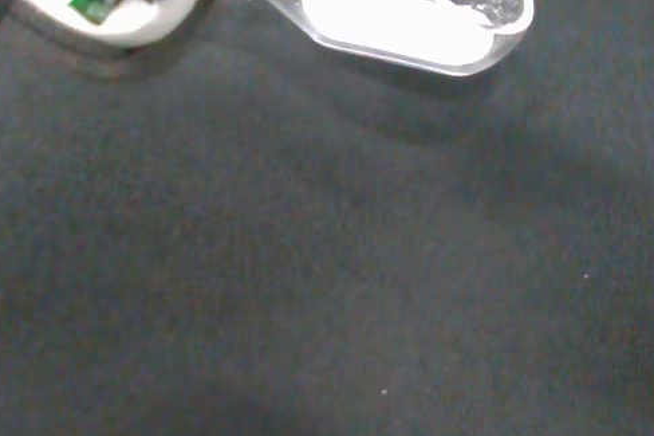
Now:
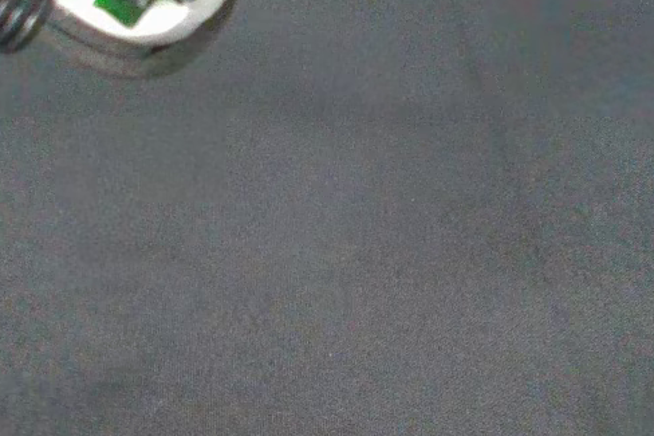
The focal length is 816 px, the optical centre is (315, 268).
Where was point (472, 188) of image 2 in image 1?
out of view
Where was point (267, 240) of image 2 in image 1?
[511, 99]
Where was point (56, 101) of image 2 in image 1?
out of view
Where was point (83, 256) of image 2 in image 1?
[273, 62]
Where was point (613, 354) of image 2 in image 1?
out of view
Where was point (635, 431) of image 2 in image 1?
out of view
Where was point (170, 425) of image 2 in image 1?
[373, 318]
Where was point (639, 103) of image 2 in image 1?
out of view
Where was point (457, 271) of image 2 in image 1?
out of view
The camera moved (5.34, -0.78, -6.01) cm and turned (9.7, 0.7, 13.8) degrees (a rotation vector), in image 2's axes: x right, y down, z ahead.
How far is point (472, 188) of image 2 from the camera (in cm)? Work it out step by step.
Same point in image 1: out of view, so can't triangulate
Depth ≈ 28.2 cm
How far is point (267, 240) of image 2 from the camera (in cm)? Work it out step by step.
Same point in image 1: (511, 99)
Lens distortion: small
Without the rotation = (511, 99) rotated by (-9.7, -0.7, -13.8) degrees = (468, 199)
Shift in x = 468 - 267 = 201 px
Pixels from centre = 468 - 315 = 153 px
Depth = (focal length · move right - pixels from centre · move ahead) / shift = (816 · 5.34 - 153 · (-6.01)) / 201 = (4357.44 - (-919.53)) / 201 = 5276.97 / 201 = 26.3 cm
